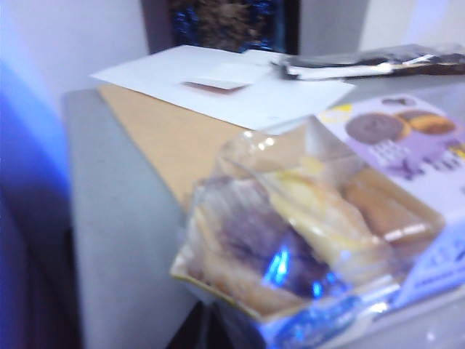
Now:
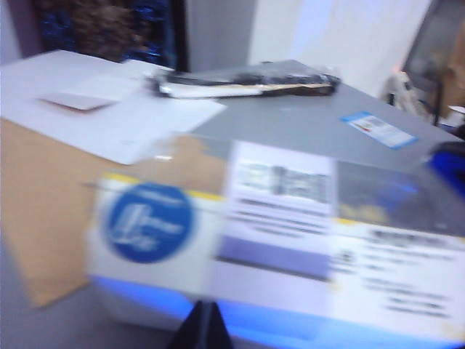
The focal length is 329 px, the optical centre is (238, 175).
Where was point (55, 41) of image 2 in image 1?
[183, 37]
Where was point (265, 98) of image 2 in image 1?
[394, 77]
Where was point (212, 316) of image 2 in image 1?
on the gripper
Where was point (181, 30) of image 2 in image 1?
[292, 22]
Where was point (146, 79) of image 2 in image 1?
[271, 65]
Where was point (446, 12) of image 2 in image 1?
out of view
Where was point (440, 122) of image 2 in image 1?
out of view
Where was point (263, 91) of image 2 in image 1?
[394, 70]
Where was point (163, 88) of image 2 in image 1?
[291, 70]
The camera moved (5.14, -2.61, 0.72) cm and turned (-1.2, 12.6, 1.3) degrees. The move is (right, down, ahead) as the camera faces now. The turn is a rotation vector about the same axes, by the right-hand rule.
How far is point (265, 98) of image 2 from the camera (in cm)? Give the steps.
Match in image 1: (394, 77)
Lens distortion: small
Corrected for the turn = (394, 77) rotated by (1.2, -12.6, -1.3) degrees = (311, 74)
Shift in x = 311 - 265 = 46 px
Pixels from centre = 311 - 238 = 73 px
Depth = (focal length × move right - pixels from centre × move ahead) / shift = (329 × 5.14 - 73 × 0.72) / 46 = (1691.06 - 52.56) / 46 = 1638.5 / 46 = 35.6 cm
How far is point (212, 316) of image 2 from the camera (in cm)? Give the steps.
Match in image 1: it moves with the camera, so can't triangulate
Depth ≈ 8.5 cm
